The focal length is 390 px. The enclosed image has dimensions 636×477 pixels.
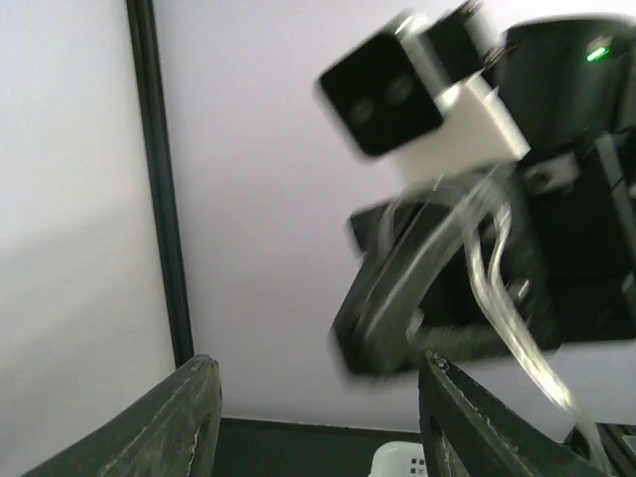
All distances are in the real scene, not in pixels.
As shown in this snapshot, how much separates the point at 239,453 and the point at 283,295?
277 millimetres

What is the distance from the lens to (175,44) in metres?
0.586

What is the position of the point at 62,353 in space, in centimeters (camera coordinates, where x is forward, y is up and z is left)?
(44.8, -13.0, 29.8)

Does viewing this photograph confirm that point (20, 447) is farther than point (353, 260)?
No

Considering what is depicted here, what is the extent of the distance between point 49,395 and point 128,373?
156 mm

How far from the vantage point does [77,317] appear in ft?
1.540

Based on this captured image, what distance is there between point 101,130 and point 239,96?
0.664 ft

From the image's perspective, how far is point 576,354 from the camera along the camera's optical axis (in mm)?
666

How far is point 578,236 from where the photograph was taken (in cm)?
12.7

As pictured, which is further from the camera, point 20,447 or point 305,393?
point 305,393

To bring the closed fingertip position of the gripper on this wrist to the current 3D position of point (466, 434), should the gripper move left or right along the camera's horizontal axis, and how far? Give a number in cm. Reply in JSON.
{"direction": "right", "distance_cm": 2.5}

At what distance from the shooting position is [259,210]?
64.9cm

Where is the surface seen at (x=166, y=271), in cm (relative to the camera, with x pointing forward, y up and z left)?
(67.3, -5.3, 26.4)

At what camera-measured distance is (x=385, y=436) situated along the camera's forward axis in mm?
701

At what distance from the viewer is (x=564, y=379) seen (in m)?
0.682

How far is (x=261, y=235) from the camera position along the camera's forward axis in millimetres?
662

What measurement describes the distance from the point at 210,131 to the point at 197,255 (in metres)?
0.215

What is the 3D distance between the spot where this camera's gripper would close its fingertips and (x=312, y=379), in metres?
0.680

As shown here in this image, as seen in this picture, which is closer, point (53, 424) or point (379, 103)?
point (379, 103)

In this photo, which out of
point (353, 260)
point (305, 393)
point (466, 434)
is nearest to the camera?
point (466, 434)

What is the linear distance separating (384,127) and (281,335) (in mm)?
609

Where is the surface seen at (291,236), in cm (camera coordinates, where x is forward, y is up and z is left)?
(65.6, 0.9, 4.6)

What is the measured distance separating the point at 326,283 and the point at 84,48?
0.475 metres

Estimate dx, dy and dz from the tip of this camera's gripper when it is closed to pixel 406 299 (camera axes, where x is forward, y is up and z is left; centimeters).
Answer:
(0.1, 1.9, -2.1)

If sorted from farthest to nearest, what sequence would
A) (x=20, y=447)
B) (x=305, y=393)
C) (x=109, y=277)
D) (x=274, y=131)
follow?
(x=305, y=393), (x=274, y=131), (x=109, y=277), (x=20, y=447)

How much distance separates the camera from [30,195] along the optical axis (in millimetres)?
397

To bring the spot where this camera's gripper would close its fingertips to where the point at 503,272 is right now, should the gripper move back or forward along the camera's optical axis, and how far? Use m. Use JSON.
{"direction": "forward", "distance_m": 0.030}
